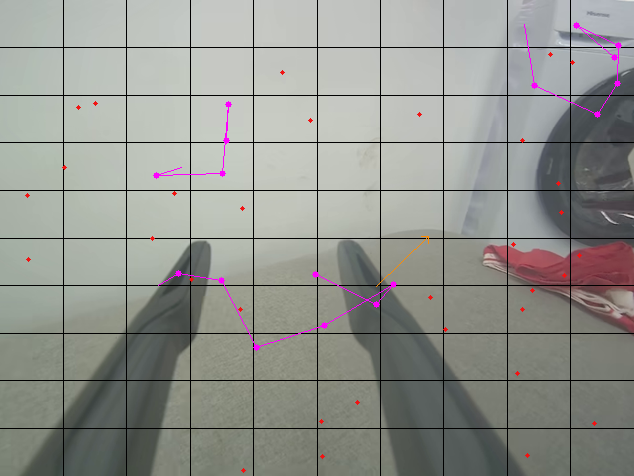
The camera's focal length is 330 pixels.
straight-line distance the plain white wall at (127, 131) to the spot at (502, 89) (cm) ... 101.2
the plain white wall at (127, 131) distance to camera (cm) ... 42.3
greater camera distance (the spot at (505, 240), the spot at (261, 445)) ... spot at (505, 240)
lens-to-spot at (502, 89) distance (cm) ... 97.0
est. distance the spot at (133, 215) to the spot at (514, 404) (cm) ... 50.4
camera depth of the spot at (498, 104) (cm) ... 98.6
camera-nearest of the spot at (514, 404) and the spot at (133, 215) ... spot at (514, 404)
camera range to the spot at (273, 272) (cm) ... 43.7
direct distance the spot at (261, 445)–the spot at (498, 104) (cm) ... 110.3
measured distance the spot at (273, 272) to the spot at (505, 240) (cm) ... 85.9
